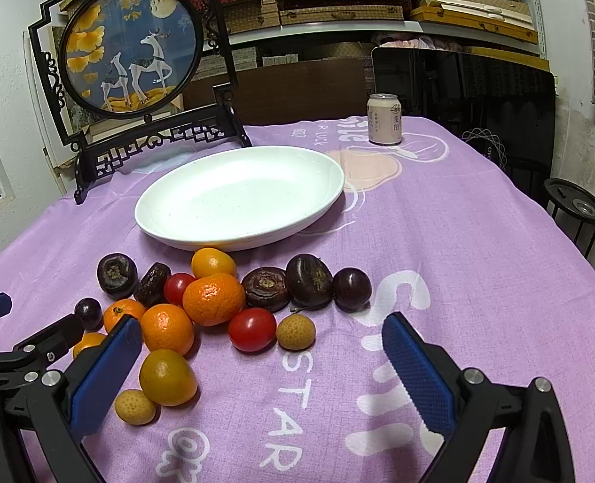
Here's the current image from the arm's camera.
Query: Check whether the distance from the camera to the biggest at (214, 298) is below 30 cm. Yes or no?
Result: yes
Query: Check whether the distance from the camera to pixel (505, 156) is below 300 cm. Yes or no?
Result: yes
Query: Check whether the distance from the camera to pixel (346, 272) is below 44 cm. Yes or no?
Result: yes
